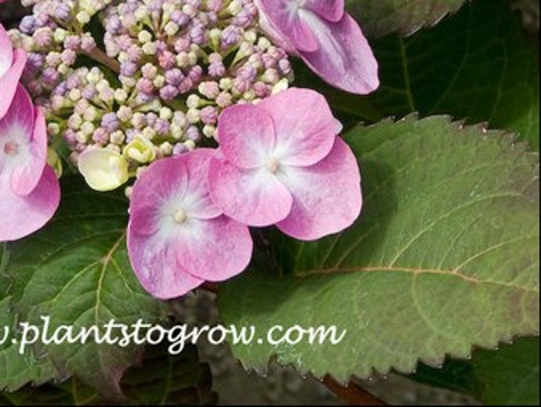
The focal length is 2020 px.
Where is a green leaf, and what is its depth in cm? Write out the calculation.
Location: (84, 282)
Edge pixels: (68, 177), (98, 388)
Size in the image = √((98 - 68)² + (388 - 177)²) = 213 px
Real size ≈ 5.0 cm
Depth = focal length × real size / size in the image = 2020 × 5.0 / 213 = 47.4 cm
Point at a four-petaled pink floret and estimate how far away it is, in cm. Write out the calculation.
Location: (181, 228)
Edge pixels: (165, 159), (194, 287)
Size in the image = √((194 - 165)² + (287 - 159)²) = 131 px
Real size ≈ 3.0 cm
Depth = focal length × real size / size in the image = 2020 × 3.0 / 131 = 46.3 cm
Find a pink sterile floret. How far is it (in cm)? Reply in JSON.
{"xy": [311, 12], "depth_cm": 48.1}
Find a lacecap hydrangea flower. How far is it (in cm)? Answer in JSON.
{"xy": [151, 90], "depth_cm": 45.1}
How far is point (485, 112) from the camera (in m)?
0.589
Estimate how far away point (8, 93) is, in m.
0.445
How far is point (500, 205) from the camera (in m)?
0.461
